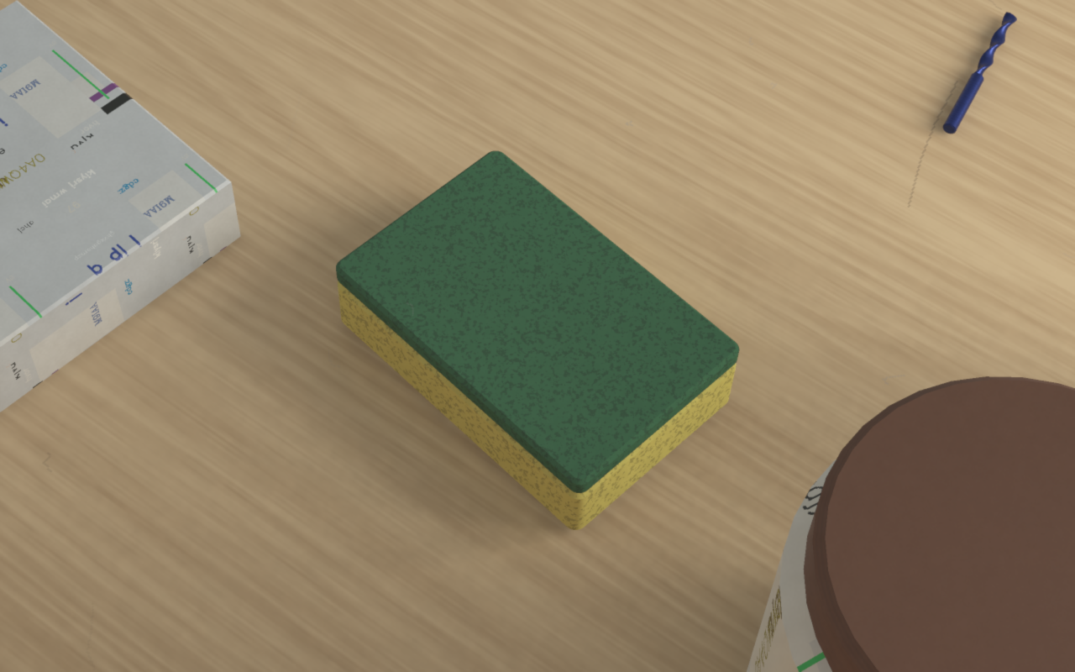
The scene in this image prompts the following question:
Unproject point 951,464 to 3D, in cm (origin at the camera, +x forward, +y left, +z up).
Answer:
(34.3, -7.8, -2.4)

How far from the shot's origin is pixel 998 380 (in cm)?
35.4

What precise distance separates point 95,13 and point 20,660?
20.9 centimetres

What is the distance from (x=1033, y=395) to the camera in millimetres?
352

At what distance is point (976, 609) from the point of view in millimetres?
326

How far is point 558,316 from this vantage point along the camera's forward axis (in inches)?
18.02

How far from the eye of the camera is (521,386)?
446 mm

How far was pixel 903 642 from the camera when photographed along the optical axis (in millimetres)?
322

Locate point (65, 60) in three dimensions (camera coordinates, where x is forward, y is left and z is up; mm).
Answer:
(502, 130, 76)

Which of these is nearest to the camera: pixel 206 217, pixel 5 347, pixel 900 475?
pixel 900 475

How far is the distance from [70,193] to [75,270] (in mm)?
25

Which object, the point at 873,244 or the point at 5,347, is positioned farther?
the point at 873,244

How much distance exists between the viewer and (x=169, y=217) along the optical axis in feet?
1.549

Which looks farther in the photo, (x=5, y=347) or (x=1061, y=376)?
(x=1061, y=376)

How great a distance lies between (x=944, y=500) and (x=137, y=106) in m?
0.258

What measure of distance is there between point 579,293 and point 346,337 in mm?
66

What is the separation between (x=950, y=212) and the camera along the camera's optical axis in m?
0.513

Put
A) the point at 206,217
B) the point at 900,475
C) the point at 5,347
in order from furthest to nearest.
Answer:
1. the point at 206,217
2. the point at 5,347
3. the point at 900,475

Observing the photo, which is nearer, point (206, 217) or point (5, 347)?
point (5, 347)

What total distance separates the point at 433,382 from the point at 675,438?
6.3 cm

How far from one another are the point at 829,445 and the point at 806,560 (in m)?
0.131

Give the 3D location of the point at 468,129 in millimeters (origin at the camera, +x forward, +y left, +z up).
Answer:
(525, 20, 59)

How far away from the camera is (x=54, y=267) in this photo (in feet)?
1.516
